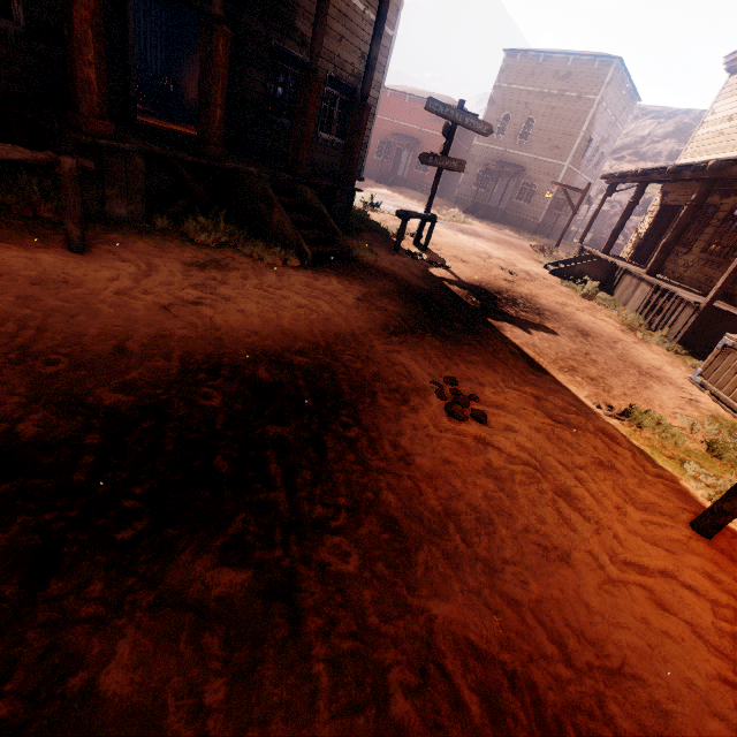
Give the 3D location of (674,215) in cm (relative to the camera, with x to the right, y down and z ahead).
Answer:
(1178, -588, 1420)

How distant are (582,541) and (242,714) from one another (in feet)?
6.80

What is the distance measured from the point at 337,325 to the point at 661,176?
483 inches

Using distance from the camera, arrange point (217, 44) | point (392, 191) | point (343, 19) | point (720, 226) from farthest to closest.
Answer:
1. point (392, 191)
2. point (720, 226)
3. point (343, 19)
4. point (217, 44)

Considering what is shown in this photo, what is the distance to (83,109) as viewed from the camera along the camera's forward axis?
435 centimetres

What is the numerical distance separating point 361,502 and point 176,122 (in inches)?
561

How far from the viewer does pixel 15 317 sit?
8.96 feet

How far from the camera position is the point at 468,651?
160 centimetres

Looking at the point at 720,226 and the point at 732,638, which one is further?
the point at 720,226

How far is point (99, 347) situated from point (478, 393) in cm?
326

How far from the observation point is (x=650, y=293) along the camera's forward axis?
9.52 m

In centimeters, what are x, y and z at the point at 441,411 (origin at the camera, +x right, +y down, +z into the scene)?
(63, 37, 320)

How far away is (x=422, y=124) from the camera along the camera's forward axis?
31781mm

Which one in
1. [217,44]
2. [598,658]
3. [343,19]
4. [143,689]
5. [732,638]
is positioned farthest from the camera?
[343,19]

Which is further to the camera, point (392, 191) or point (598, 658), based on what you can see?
point (392, 191)

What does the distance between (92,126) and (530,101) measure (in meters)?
32.1

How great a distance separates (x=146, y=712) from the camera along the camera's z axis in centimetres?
119

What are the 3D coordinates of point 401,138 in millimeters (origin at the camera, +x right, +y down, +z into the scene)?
(2747, -19229, 30844)

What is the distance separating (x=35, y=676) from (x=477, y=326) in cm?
539

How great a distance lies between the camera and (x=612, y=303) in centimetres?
1052

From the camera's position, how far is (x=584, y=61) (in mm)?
24609

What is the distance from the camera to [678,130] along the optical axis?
53.6 metres

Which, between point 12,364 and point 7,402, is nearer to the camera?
point 7,402
